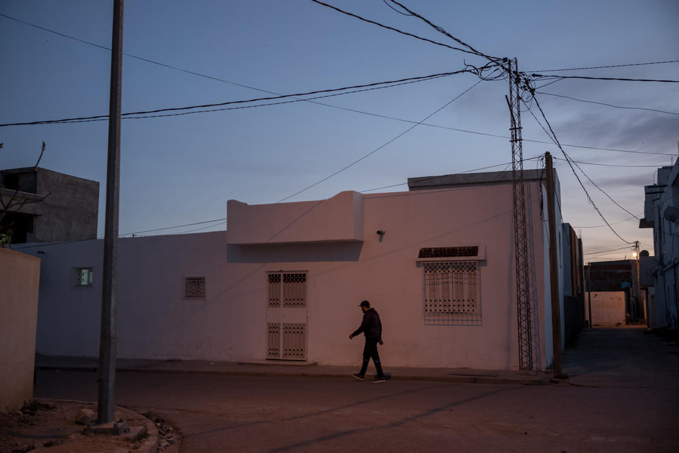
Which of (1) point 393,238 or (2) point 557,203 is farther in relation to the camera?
(2) point 557,203

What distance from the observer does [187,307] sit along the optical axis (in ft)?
64.7

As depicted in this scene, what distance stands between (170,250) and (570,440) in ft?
50.4

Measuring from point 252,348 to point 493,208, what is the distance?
815cm

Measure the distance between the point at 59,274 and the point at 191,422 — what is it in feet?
50.7

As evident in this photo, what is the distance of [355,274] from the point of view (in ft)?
57.3

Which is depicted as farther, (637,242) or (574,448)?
(637,242)

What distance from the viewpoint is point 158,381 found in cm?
1484

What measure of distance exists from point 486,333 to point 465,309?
807 millimetres

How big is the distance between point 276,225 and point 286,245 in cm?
72

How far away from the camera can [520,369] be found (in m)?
15.1

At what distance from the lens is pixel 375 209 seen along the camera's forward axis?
17.4 meters

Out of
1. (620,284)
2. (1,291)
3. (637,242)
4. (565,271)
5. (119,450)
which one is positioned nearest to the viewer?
(119,450)

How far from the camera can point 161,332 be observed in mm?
20016

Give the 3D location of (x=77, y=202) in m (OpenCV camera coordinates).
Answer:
(-16.52, -1.54, 39.03)

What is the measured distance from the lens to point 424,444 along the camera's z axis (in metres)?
7.38

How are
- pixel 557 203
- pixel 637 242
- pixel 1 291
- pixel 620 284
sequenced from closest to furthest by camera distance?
pixel 1 291
pixel 557 203
pixel 637 242
pixel 620 284

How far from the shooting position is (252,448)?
289 inches

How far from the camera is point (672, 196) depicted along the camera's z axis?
94.9 ft

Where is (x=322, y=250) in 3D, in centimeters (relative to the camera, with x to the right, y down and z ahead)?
(-48, 69, 1791)

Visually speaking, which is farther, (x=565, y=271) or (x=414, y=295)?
(x=565, y=271)

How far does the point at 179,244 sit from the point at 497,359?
10.6m

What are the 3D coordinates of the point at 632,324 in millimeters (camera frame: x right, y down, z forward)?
(26692, 8908, 56500)
